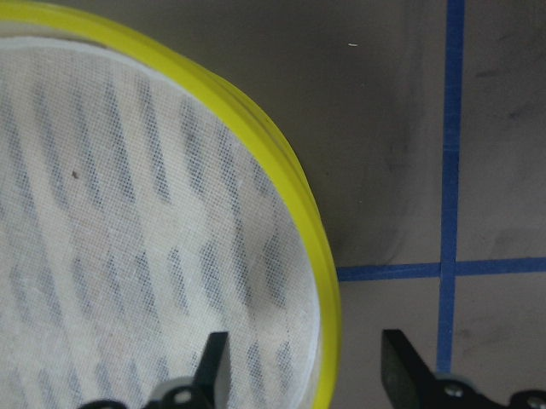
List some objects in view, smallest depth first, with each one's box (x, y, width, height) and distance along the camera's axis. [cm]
1. yellow round container: [0, 1, 340, 407]; 12.7 cm
2. white textured cloth: [0, 37, 320, 372]; 16.5 cm
3. blue tape: [437, 0, 27, 372]; 22.1 cm
4. blue tape: [456, 257, 90, 19]; 25.3 cm
5. blue tape: [337, 263, 103, 18]; 25.4 cm

